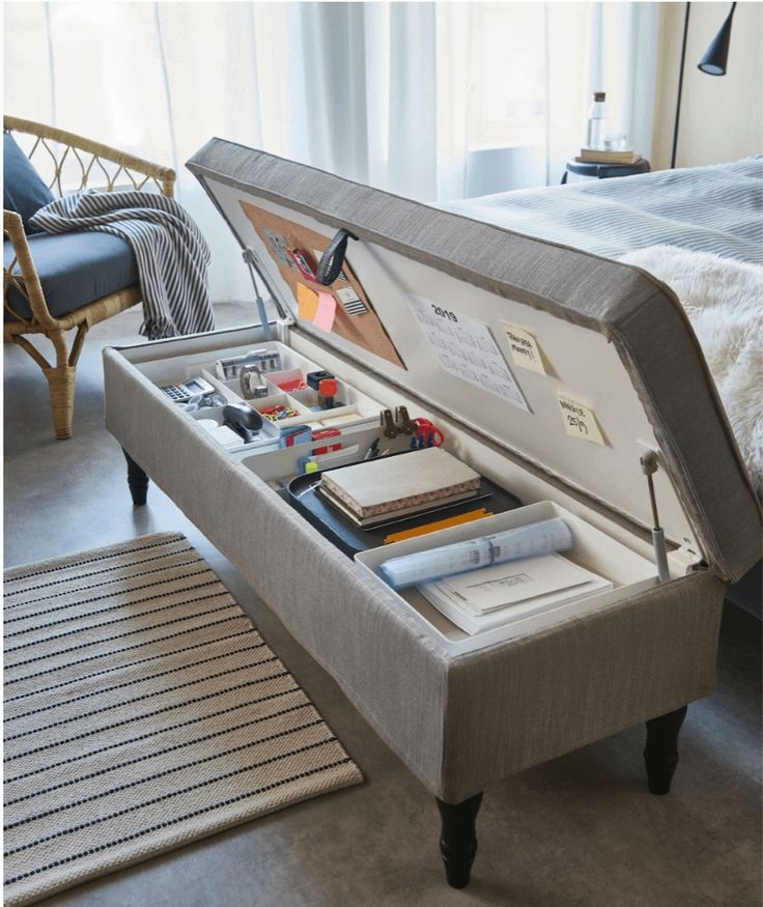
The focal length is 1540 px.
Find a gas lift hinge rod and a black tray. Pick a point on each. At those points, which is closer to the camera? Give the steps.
Gas lift hinge rod: pixel (656, 527), depth ≈ 270.0 cm
Black tray: pixel (377, 535), depth ≈ 310.1 cm
Depths: 270.0 < 310.1
Answer: gas lift hinge rod
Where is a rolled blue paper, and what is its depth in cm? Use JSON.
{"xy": [478, 554], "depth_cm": 294.1}
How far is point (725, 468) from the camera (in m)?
2.62
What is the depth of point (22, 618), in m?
3.52
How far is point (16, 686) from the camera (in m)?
3.28
